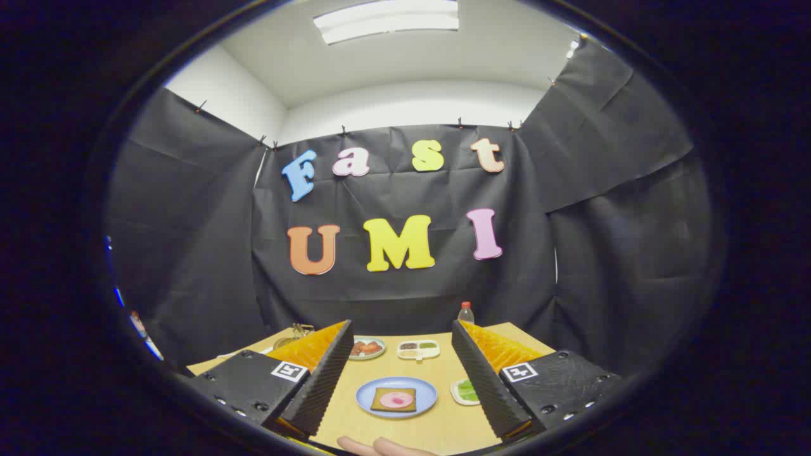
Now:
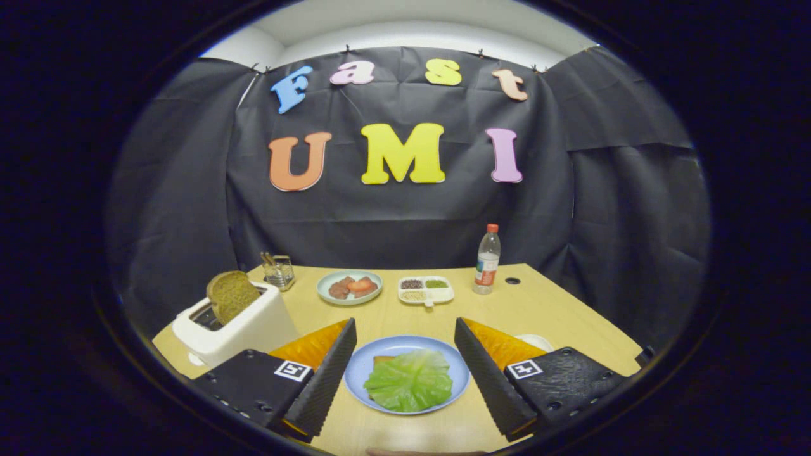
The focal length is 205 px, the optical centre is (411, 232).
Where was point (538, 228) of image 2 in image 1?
[523, 291]
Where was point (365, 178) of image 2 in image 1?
[369, 267]
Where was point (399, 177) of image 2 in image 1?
[397, 265]
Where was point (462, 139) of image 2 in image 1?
[448, 224]
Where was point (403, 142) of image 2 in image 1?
[398, 234]
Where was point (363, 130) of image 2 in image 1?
[365, 225]
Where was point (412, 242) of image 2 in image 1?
[411, 315]
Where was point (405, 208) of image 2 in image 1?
[404, 288]
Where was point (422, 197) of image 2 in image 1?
[417, 280]
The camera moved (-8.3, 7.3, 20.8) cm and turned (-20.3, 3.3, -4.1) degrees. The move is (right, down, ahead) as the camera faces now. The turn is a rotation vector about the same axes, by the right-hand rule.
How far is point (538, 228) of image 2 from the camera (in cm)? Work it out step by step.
Same point in image 1: (523, 291)
Lens distortion: too large to triangulate
Depth ≈ 90.1 cm
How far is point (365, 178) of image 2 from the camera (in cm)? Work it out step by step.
Same point in image 1: (369, 267)
Lens distortion: too large to triangulate
Depth ≈ 82.4 cm
